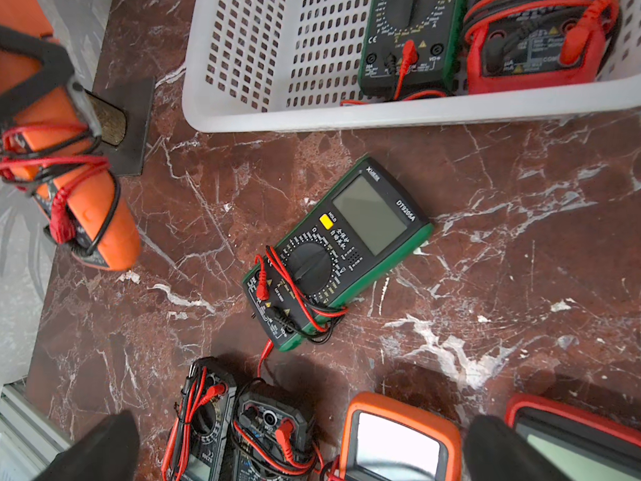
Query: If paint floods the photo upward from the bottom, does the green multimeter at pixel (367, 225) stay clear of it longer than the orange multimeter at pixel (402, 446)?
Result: yes
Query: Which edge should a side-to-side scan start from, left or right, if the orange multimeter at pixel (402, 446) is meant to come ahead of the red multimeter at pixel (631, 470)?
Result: left
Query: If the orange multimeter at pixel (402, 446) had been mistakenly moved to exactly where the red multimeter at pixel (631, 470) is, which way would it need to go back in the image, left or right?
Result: left
